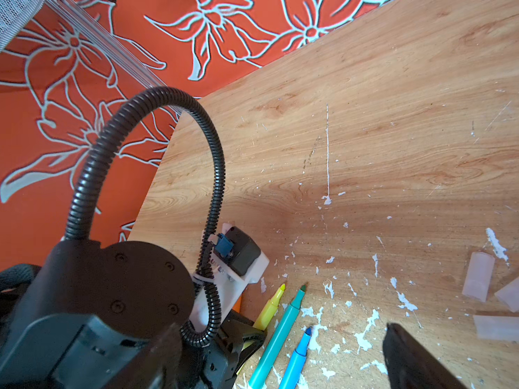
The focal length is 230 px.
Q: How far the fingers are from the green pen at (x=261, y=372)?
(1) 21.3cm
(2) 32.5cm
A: (1)
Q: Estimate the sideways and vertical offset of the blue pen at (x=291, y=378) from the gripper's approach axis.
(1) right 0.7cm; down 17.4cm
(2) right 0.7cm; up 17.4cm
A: (1)
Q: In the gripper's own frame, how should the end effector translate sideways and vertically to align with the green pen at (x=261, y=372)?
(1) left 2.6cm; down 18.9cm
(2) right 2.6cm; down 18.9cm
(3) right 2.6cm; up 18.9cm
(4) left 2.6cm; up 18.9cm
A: (1)
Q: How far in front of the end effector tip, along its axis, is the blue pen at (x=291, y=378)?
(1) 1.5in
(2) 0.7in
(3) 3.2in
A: (3)
